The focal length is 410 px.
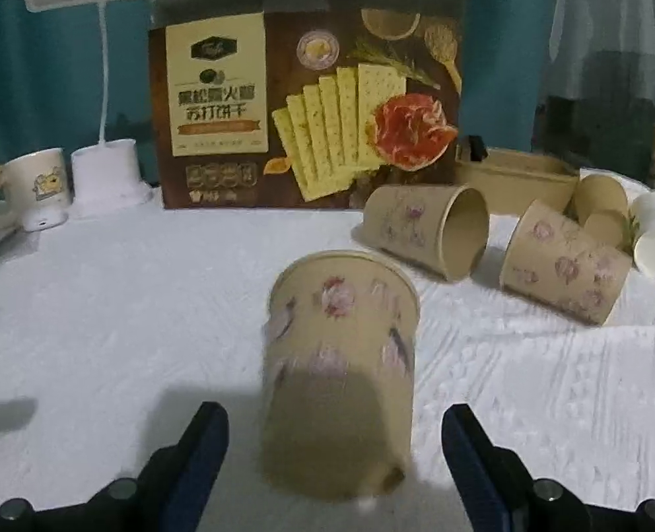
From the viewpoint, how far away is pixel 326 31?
0.352 m

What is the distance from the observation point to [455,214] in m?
0.315

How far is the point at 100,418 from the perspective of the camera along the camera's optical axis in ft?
0.574

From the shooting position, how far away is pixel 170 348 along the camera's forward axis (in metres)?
0.230

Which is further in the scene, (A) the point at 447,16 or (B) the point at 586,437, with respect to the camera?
(A) the point at 447,16

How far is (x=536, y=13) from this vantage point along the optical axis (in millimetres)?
380

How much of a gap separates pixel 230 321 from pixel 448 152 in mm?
284

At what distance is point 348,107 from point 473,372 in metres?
0.289

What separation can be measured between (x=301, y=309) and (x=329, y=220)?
0.875 feet

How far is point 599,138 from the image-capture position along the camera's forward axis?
3.349ft

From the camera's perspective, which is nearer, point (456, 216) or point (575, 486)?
point (575, 486)

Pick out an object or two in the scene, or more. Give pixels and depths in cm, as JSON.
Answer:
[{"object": "white desk lamp", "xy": [104, 177], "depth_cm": 46.2}, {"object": "white tablecloth", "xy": [127, 322], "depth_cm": 25.3}, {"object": "brown paper cup", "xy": [340, 368], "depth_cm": 12.9}, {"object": "mug", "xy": [29, 186], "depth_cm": 41.6}, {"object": "cracker box", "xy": [306, 98], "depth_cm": 38.6}]

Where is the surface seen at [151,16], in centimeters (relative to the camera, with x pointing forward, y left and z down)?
(35.5, 19.2, -28.0)

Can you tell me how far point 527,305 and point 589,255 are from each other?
62mm

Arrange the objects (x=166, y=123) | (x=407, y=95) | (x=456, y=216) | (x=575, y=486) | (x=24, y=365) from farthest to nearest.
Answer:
(x=166, y=123), (x=407, y=95), (x=456, y=216), (x=24, y=365), (x=575, y=486)

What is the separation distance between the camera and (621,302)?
26.9 centimetres

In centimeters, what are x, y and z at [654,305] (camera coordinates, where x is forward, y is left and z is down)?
(26.4, -28.2, 2.6)

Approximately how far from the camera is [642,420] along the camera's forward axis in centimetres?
16.4
